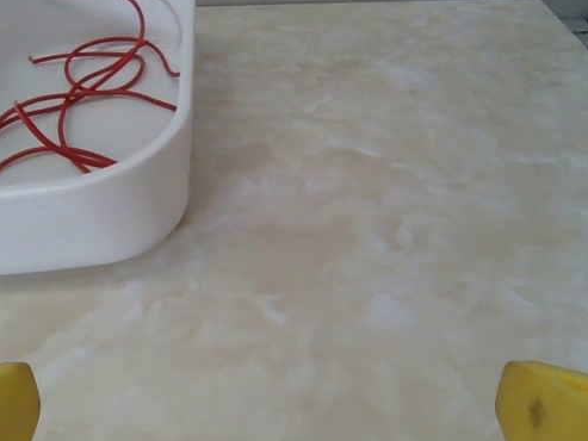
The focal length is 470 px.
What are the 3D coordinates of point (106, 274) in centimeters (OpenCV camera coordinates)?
(-8.8, 2.6, 21.6)

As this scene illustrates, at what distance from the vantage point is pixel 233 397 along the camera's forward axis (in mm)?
178

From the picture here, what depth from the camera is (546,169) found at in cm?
26.8

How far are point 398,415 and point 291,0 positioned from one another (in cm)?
37.1

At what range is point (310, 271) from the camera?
0.219 m

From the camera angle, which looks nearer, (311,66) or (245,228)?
(245,228)

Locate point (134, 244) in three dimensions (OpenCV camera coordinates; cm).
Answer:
(-7.2, 1.1, 20.7)

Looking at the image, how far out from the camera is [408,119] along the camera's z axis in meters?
0.300

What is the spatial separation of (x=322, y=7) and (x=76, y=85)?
0.225m

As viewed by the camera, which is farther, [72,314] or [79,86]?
[79,86]

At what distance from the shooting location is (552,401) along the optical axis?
3.21 inches

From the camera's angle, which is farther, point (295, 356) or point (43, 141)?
point (43, 141)

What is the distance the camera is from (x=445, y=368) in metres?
0.187

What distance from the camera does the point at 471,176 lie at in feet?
0.866

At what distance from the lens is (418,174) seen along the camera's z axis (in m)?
0.265

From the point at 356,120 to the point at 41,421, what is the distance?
231 mm

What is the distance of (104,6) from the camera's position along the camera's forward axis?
34.0 cm

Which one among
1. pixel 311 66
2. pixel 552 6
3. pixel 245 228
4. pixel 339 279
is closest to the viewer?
pixel 339 279

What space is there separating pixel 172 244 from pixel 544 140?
225 millimetres

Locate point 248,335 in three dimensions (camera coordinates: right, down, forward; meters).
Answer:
(-0.019, 0.048, 0.196)

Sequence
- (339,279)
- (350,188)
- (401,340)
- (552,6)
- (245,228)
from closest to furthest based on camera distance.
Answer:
(401,340) < (339,279) < (245,228) < (350,188) < (552,6)

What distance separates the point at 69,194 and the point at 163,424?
91 millimetres

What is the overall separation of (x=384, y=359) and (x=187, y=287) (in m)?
0.090
